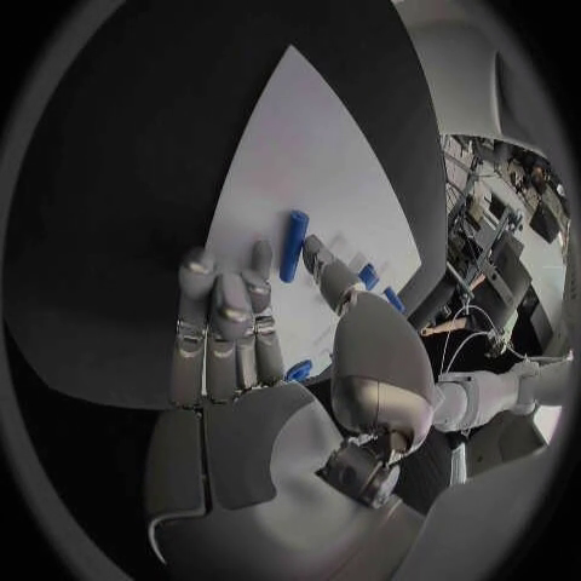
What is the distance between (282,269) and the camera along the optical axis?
0.457ft

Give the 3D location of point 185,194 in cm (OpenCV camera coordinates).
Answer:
(-6.2, -4.7, 8.4)

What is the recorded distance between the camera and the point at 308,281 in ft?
0.55

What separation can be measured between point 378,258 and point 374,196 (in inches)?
3.09

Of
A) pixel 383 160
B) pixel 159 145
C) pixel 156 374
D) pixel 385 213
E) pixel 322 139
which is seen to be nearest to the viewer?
pixel 159 145

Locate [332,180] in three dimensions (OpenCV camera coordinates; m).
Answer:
(0.034, -0.064, 0.108)

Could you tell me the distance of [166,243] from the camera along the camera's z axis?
9.6 cm

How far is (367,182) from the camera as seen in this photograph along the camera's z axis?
0.385ft

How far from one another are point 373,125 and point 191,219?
0.14m

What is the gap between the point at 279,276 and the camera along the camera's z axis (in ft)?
0.49

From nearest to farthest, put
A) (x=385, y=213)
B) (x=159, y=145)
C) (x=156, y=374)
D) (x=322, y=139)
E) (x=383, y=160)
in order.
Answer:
1. (x=159, y=145)
2. (x=322, y=139)
3. (x=383, y=160)
4. (x=385, y=213)
5. (x=156, y=374)

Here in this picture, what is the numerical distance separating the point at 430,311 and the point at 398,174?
57.15 inches

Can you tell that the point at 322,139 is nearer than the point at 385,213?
Yes

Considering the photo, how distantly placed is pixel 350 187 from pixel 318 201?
3.0 centimetres

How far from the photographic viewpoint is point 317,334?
254mm

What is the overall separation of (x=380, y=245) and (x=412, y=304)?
0.44 metres

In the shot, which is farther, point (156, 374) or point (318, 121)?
point (156, 374)

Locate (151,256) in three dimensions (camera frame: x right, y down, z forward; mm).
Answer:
(-99, -20, 96)

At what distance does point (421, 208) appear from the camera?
170mm

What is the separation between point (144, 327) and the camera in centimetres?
13.0

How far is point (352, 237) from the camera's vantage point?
151 mm

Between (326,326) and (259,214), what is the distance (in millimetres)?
182
